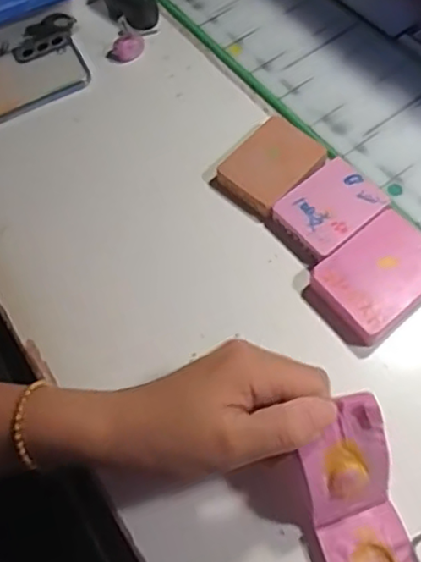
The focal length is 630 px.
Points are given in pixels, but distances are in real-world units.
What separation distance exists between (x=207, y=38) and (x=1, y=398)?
346 mm

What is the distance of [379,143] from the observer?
1.544 ft

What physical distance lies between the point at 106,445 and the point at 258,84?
31.2cm

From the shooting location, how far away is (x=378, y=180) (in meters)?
0.457

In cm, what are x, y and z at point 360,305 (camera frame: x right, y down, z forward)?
(9.5, 1.3, 40.8)

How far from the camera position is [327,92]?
494mm

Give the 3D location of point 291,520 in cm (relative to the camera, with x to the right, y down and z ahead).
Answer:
(4.5, 12.7, 37.7)

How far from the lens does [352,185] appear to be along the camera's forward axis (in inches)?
17.57

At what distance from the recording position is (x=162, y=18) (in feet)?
1.812

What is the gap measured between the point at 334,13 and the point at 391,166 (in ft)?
0.600

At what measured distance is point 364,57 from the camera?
0.512 metres

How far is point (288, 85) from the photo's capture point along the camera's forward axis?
0.499m

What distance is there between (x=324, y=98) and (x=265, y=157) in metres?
0.077

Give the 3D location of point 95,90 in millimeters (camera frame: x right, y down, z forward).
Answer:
(-98, -163, 522)

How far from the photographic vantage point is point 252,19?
1.751 ft

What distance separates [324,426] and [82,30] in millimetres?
421

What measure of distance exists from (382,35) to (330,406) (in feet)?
1.153

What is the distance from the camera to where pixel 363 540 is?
363 millimetres
